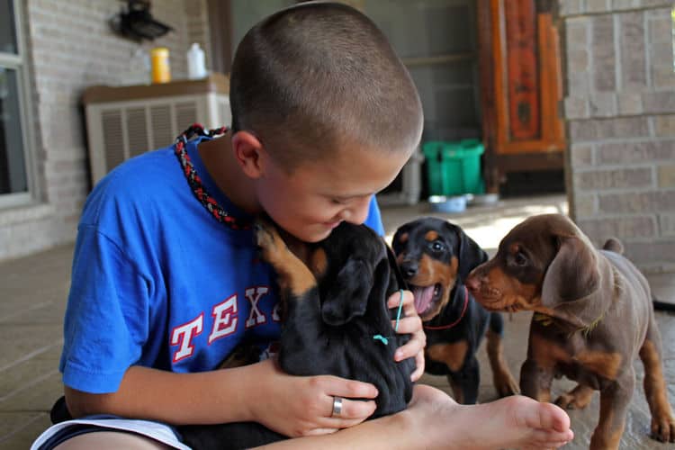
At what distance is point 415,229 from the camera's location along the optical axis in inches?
79.8

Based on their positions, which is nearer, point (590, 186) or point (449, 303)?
point (449, 303)

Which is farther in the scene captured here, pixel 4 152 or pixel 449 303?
pixel 4 152

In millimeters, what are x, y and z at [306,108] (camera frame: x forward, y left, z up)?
(1095, 50, 189)

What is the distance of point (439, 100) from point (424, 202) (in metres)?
1.35

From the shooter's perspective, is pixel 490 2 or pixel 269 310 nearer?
pixel 269 310

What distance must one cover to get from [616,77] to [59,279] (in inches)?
128

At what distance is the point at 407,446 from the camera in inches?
51.6

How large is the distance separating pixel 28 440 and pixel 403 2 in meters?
7.30

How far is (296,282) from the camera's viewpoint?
1218 millimetres

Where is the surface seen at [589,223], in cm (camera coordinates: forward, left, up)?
(345, -129, 1)

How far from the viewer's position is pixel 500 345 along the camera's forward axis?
2064 millimetres

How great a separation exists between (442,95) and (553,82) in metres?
1.55

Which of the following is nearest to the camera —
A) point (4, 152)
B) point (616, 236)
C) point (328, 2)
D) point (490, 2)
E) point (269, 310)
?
point (328, 2)

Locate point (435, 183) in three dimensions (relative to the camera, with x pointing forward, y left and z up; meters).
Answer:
(7.55, -1.09, 0.47)

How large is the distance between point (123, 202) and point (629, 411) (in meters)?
1.41

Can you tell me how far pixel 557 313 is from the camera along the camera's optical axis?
1553 mm

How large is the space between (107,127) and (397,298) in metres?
5.05

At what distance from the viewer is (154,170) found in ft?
4.27

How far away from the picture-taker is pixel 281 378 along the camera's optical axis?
4.07 ft

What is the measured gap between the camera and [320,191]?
3.83ft

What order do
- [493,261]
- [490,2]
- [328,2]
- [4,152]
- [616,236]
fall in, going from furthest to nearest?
[490,2] → [4,152] → [616,236] → [493,261] → [328,2]

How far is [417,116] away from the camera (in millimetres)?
1168
